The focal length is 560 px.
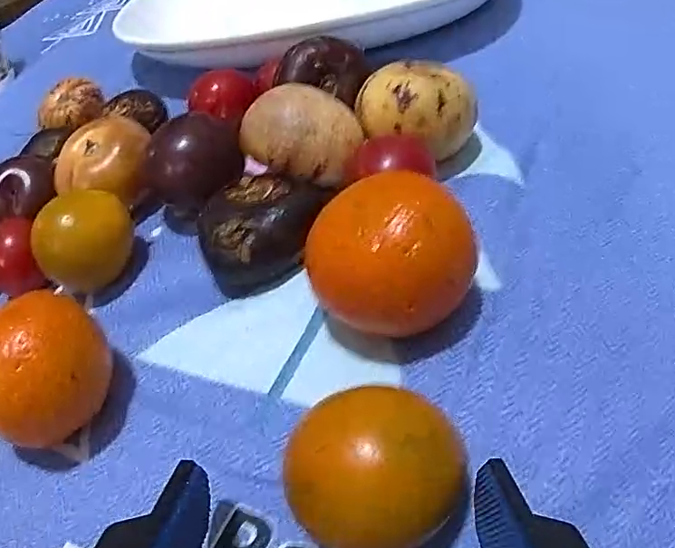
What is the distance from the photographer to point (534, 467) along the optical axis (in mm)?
124

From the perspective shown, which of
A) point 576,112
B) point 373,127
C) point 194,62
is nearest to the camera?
point 373,127

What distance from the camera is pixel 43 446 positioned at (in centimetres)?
13.7

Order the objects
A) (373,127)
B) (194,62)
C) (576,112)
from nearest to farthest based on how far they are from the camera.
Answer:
(373,127)
(576,112)
(194,62)

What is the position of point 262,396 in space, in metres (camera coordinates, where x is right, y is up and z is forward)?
(-0.021, -0.034, 0.152)

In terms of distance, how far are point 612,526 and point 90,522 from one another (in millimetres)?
135

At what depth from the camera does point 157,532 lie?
8.6cm

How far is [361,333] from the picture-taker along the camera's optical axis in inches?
6.37

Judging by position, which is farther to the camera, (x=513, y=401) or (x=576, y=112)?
(x=576, y=112)

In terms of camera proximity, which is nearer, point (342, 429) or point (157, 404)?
point (342, 429)

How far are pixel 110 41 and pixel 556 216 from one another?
37.8cm

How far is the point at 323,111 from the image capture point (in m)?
0.18

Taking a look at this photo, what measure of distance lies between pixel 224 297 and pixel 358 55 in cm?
11.8

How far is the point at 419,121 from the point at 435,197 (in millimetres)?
55

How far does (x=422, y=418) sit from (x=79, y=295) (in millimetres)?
148

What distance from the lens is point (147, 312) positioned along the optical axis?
18.3 centimetres

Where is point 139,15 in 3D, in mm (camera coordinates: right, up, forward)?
(-135, 180, 338)

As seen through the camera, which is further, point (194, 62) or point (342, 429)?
point (194, 62)

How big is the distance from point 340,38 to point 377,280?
0.14m

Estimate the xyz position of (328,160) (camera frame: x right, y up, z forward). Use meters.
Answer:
(-0.003, 0.038, 0.183)

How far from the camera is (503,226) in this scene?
182mm

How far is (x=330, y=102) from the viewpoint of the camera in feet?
0.61

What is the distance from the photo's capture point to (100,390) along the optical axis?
0.14m
